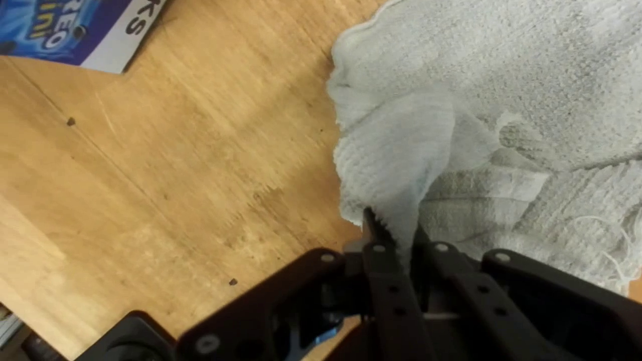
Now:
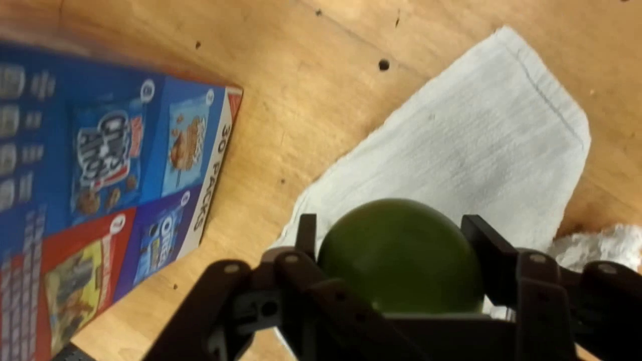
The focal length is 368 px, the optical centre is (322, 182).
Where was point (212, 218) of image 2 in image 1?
[164, 24]
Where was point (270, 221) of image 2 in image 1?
[255, 57]
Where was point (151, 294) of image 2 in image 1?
[22, 130]
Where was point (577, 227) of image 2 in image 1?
out of view
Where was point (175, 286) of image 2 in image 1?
[71, 120]
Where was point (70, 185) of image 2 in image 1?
out of view
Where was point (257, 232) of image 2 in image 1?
[229, 69]
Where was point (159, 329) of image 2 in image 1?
[25, 189]
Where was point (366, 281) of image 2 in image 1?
moved
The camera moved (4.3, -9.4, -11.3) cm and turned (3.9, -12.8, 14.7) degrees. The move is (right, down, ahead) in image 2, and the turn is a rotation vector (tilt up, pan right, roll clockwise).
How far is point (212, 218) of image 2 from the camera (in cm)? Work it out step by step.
Match in image 1: (164, 24)
Lens distortion: small
Without the rotation = (164, 24) rotated by (-3.9, 12.8, -14.7) degrees = (228, 94)
Disparity in y = 94 - 218 = -124 px
Pixels from centre = 94 - 182 = -88 px
Depth = (focal length * move down - pixels from centre * move ahead) / disparity = (368 * (-9.4) - (-88) * (-11.3)) / (-124) = (-3459.2 - 994.4) / (-124) = -4453.6 / (-124) = 35.9 cm
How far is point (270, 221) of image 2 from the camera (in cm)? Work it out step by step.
Match in image 1: (255, 57)
Lens distortion: small
Without the rotation = (255, 57) rotated by (-3.9, 12.8, -14.7) degrees = (313, 97)
Disparity in y = 97 - 221 = -124 px
Pixels from centre = 97 - 182 = -85 px
Depth = (focal length * move down - pixels from centre * move ahead) / disparity = (368 * (-9.4) - (-85) * (-11.3)) / (-124) = (-3459.2 - 960.5) / (-124) = -4419.7 / (-124) = 35.6 cm
